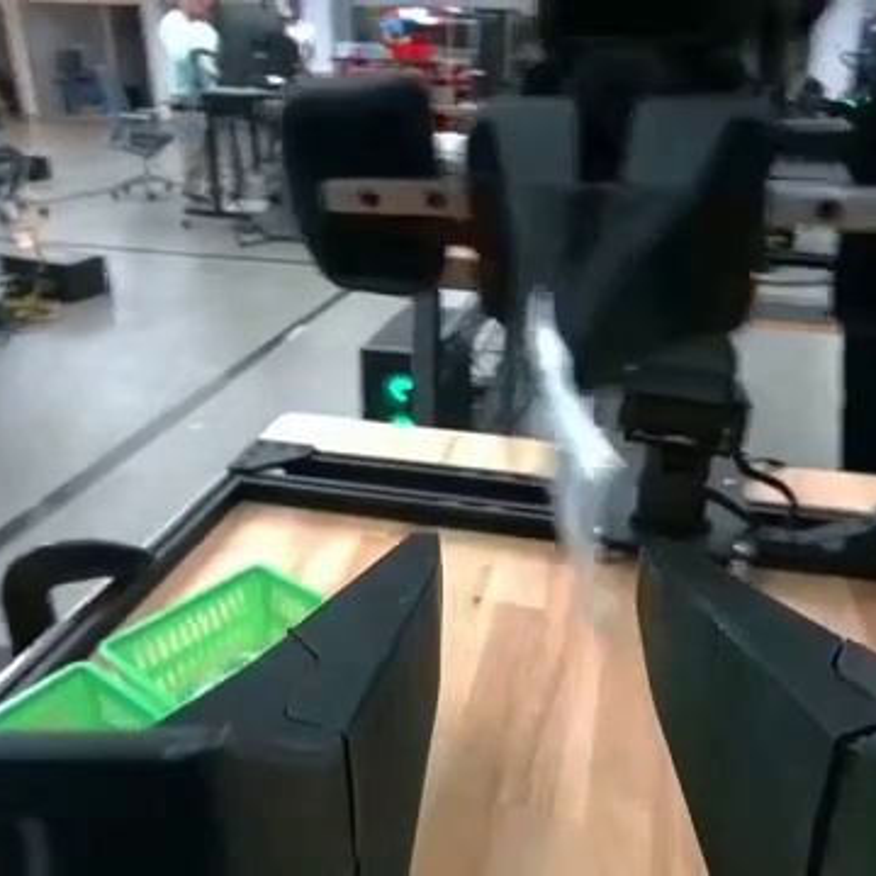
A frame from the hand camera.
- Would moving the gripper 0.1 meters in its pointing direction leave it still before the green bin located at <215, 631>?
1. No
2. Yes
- 2
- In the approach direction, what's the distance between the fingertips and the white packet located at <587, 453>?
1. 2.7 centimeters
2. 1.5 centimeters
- 1
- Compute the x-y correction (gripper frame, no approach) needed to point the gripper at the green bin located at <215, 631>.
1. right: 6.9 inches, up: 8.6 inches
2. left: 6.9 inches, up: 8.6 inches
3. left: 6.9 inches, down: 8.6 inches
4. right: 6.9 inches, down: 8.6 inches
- 3
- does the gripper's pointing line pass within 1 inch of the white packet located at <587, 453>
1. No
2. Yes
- 2
